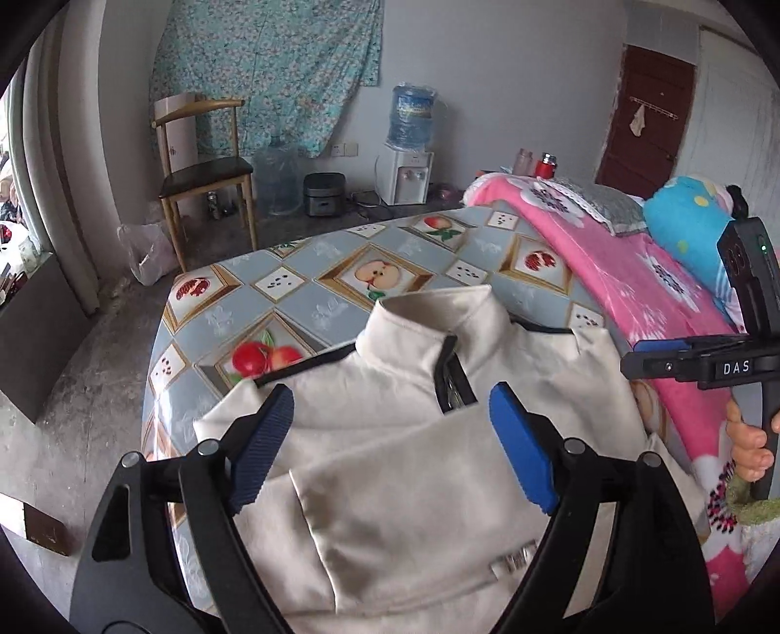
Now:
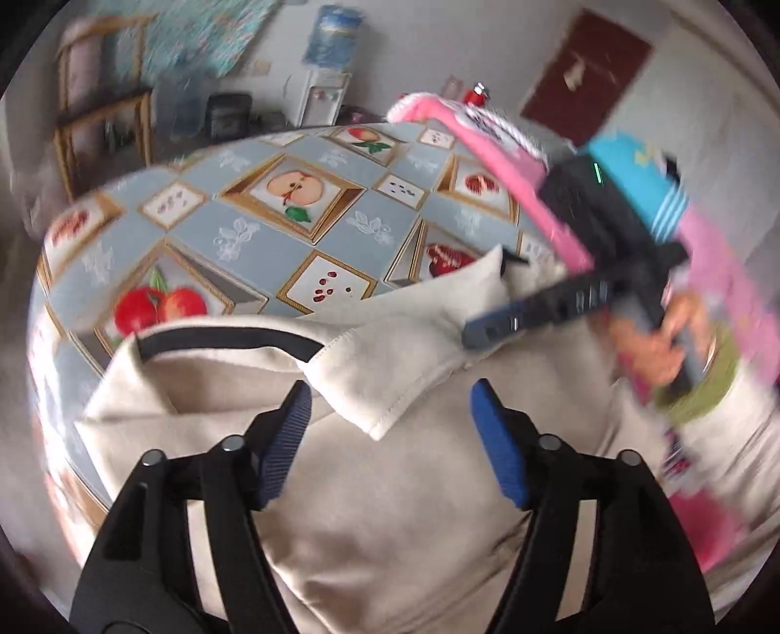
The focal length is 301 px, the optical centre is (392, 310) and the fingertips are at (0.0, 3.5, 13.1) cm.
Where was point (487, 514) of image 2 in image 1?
[504, 526]
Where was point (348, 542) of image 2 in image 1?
[373, 529]
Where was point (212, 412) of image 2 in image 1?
[297, 426]
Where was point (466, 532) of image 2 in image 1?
[481, 537]
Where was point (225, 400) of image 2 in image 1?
[308, 420]
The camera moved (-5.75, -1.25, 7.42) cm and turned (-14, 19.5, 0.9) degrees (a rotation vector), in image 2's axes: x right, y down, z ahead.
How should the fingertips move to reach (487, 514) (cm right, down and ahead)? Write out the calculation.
Same point in image 1: (504, 526)
Lens distortion: too large to triangulate
Estimated depth ≈ 17.5 cm
Right of the camera ≈ 6.9 cm
Down from the camera ≈ 15.0 cm
From the fingertips = (right, down, depth) - fingertips = (6.9, 15.0, 17.5) - (0.0, 3.5, 13.1) = (6.9, 11.5, 4.4) cm
Would closing now pinch that exact spot? no
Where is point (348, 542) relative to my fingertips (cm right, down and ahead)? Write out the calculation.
Same point in image 1: (373, 529)
Lens distortion: large, but it has little effect on this depth
Without the rotation = (373, 529) rotated by (14, -19.5, -0.9) degrees = (276, 444)
Parallax in y = 444 - 542 = -98 px
Pixels from centre = 444 - 310 = 134 px
Depth = (focal length · move down - pixels from centre · move ahead) / parallax = (301 · (-1.25) - 134 · 7.42) / (-98) = (-376.25 - 994.28) / (-98) = -1370.53 / (-98) = 14.0 cm
Right of the camera ≈ -2.7 cm
Down from the camera ≈ 14.1 cm
From the fingertips = (right, down, depth) - fingertips = (-2.7, 14.1, 14.0) - (0.0, 3.5, 13.1) = (-2.7, 10.6, 0.9) cm
Would closing now pinch that exact spot? no
